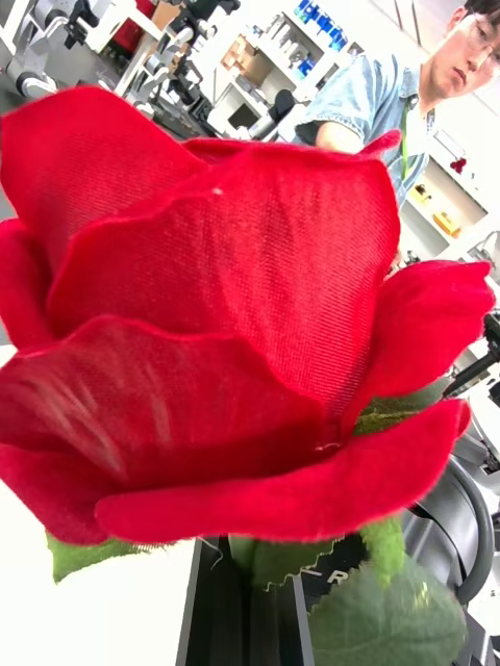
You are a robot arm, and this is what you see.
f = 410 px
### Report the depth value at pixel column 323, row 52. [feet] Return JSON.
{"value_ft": 14.6}

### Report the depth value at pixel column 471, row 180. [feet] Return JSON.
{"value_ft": 12.1}

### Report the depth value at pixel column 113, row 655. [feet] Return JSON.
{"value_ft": 1.3}

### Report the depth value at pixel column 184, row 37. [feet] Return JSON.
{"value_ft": 10.8}

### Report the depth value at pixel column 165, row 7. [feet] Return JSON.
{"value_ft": 10.3}

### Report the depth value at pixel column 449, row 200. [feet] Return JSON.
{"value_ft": 12.3}

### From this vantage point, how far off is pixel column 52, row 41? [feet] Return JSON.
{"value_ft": 7.0}

